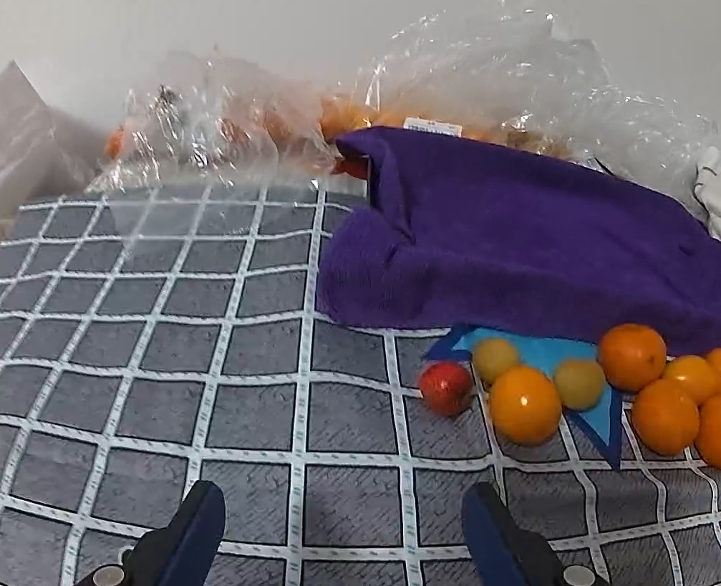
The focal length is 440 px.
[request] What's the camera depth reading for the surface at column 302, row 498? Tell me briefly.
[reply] 15.0 cm from the camera.
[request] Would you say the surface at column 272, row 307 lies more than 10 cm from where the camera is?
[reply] yes
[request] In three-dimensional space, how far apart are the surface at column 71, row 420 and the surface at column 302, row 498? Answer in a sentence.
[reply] They're about 11.2 cm apart.
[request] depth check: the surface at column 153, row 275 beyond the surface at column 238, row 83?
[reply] no
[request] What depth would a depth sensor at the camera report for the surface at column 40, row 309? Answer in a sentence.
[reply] Its depth is about 21.7 cm.
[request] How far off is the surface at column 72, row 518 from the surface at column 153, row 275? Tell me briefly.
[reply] Just about 15.6 cm.
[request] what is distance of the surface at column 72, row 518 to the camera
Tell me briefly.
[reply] About 12.6 cm.
